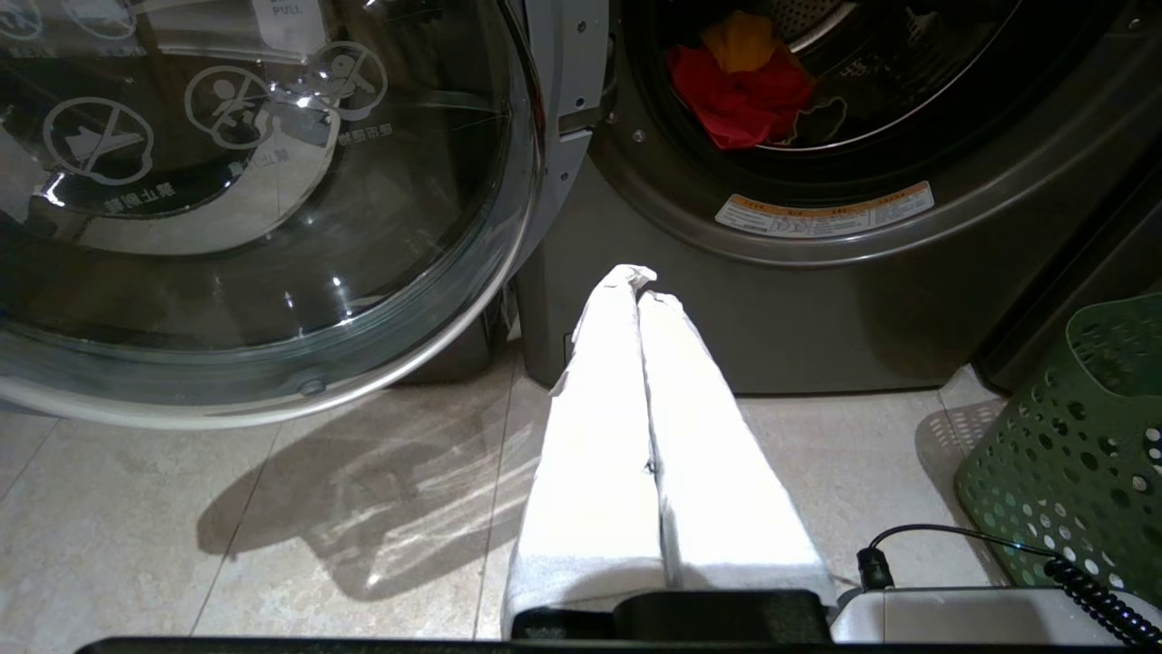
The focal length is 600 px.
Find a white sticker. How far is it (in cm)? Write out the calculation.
Location: (764, 219)
Endpoints: (716, 220), (934, 205)
Span in pixels = √((934 - 716)² + (220 - 205)²) = 219 px
Real span ≈ 23.5 cm
Depth = focal length × real span / span in pixels = 600 × 23.5 / 219 = 64.4 cm
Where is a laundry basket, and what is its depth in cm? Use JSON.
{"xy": [1058, 478], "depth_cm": 60.3}
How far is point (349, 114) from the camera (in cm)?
40.6
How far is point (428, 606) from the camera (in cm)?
70.2
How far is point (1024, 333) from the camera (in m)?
0.808
